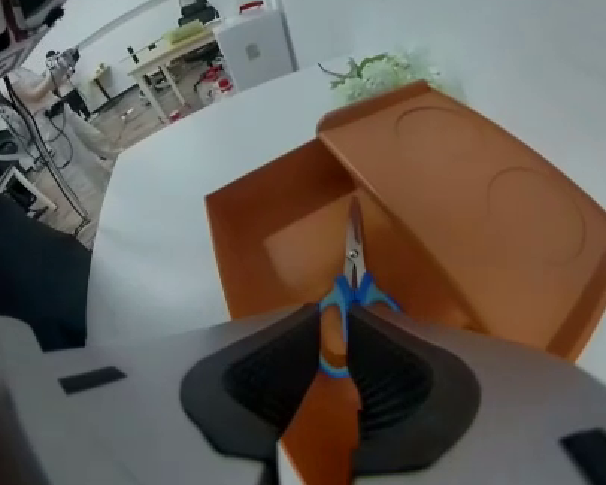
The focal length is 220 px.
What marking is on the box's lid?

Curved, circular outlines

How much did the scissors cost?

Can't tell from the photo

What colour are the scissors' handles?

Blue

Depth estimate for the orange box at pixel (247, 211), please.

0.212 m

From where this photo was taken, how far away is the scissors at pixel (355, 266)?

0.173 m

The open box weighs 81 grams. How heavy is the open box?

81 grams

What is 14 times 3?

14 times 3 is 42.

